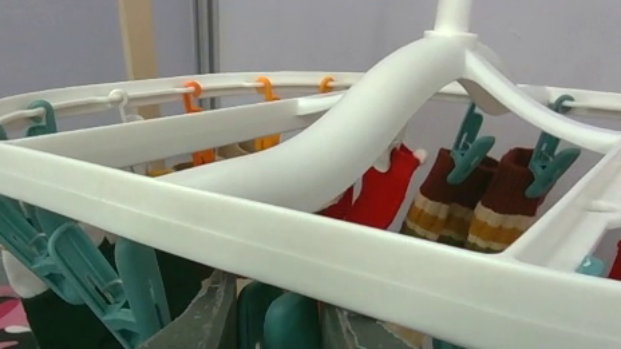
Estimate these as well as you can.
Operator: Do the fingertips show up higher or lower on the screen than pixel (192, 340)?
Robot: higher
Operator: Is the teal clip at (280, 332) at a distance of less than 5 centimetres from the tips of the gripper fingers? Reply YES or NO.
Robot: YES
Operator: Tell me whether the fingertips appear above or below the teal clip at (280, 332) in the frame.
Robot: above
